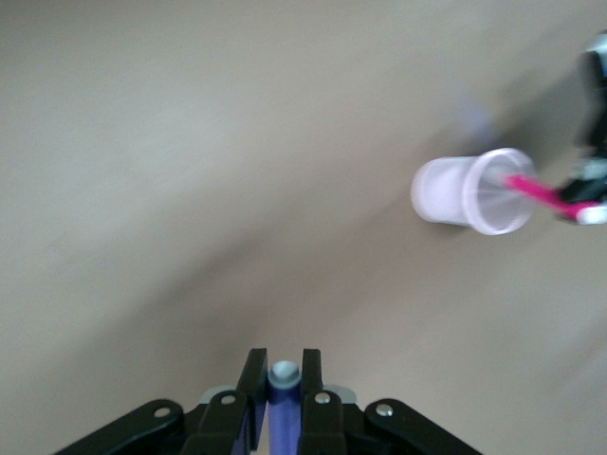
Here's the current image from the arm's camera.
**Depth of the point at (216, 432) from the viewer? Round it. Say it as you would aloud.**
Ten centimetres

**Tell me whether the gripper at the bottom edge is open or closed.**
It is closed around a blue-purple object.

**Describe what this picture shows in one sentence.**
A black gripper at the bottom edge holds a blue-purple cylindrical object with a pale end over a plain greyish-beige surface, while a white cup lies at the right with a bright pink stick held by another dark device reaching into its opening.

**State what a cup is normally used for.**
A cup is normally used for holding drinks.

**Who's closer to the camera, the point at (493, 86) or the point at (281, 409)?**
The point at (281, 409)

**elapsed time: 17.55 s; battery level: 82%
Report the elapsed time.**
17.55 s

